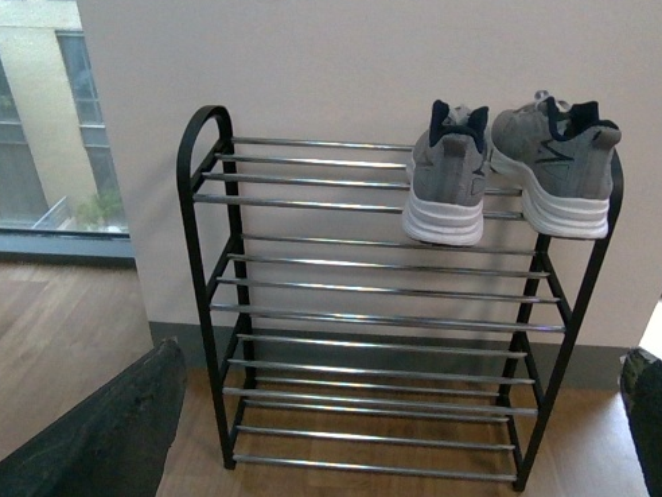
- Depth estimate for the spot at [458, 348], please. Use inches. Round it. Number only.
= 35
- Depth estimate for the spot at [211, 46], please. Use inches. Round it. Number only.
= 27
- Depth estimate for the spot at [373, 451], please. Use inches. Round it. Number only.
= 35
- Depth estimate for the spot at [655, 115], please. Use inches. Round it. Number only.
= 26
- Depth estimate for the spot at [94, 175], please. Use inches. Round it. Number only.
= 48
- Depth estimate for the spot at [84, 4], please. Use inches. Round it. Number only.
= 26
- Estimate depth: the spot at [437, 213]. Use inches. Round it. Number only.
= 21
